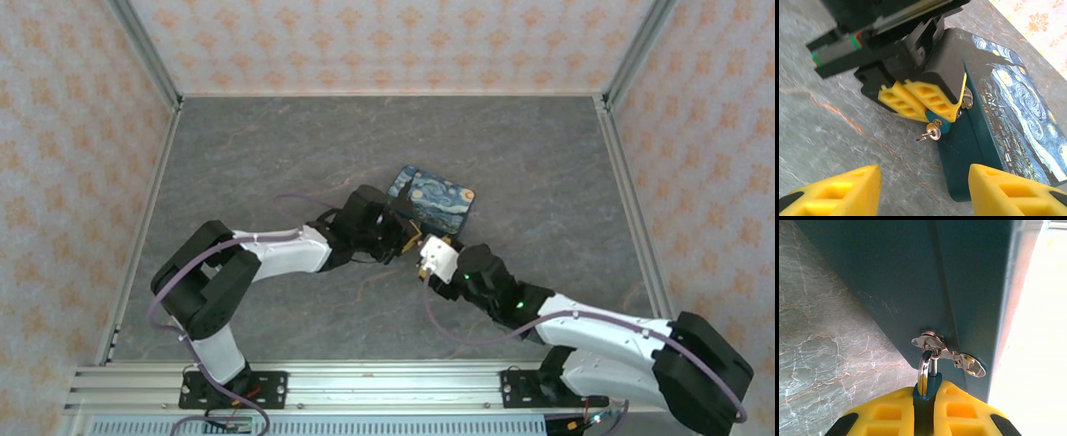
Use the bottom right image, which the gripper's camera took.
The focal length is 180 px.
> How far does the metal hasp at x=947, y=350 lie from the point of view of this shot? In centimetres, please.
8 cm
> Is the metal hasp at x=947, y=350 further left than the gripper is? Reply YES or NO.
NO
> The padlock at x=923, y=393 closer than 1 cm to the fingertips? Reply YES or NO.
NO
